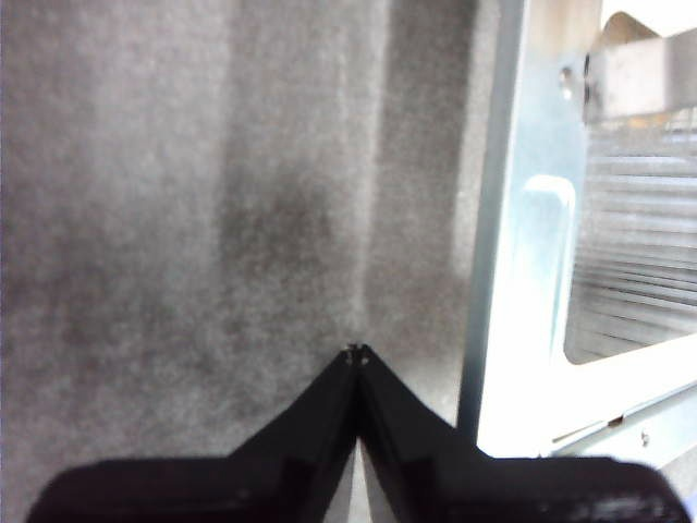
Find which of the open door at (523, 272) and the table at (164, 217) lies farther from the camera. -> The open door lies farther out.
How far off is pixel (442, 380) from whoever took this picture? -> It's 165 mm away.
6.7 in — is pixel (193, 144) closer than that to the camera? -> Yes
